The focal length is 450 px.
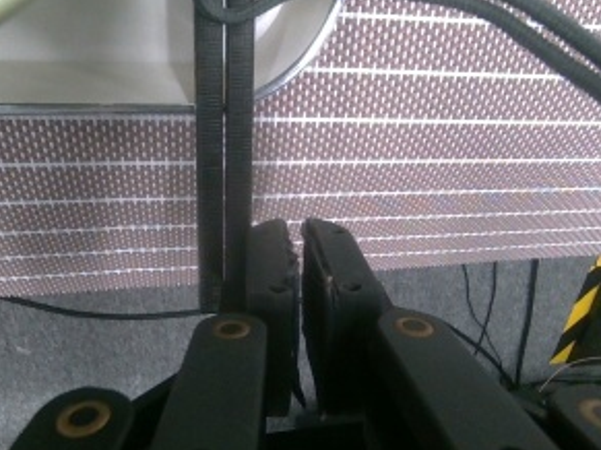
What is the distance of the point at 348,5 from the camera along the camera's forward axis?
4.31 inches

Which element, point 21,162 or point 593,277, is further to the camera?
point 593,277

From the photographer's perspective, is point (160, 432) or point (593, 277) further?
point (593, 277)

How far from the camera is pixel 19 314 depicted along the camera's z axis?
2.590ft

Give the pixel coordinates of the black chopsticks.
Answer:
[224,135]

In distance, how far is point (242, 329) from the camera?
2.83 inches

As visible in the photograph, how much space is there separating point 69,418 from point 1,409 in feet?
3.478

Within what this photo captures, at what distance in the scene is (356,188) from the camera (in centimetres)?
14.0

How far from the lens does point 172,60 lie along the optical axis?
10.3 centimetres

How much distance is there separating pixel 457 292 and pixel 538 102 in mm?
983

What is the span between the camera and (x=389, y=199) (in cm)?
14.7

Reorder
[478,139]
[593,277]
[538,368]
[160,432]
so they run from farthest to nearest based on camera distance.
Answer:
[538,368] > [593,277] > [478,139] > [160,432]

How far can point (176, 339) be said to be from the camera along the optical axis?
902 millimetres

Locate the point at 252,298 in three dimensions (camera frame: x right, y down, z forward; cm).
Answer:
(-0.8, 1.3, 7.7)

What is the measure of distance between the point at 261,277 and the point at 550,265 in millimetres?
1164

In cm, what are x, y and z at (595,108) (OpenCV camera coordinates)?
(8.6, -3.4, 14.0)

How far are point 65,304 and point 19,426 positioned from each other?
0.323 m

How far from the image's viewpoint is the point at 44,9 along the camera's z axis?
0.299 feet
